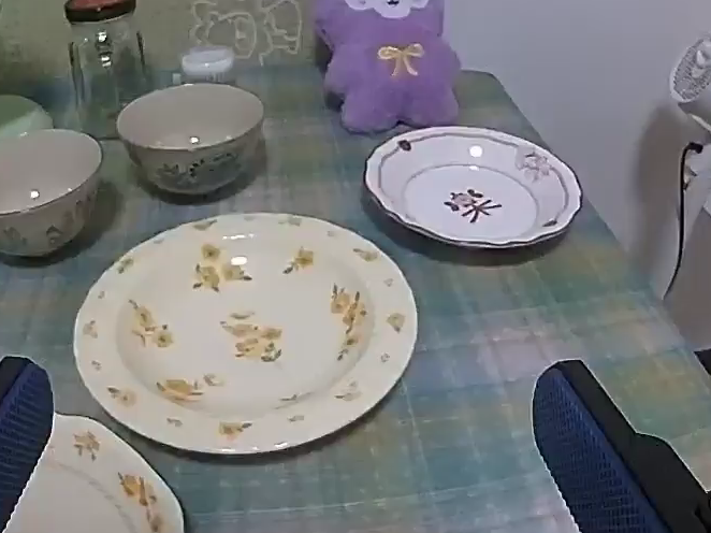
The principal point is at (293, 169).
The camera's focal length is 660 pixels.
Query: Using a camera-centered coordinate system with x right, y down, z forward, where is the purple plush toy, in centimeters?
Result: 9.8, -11.3, 62.5
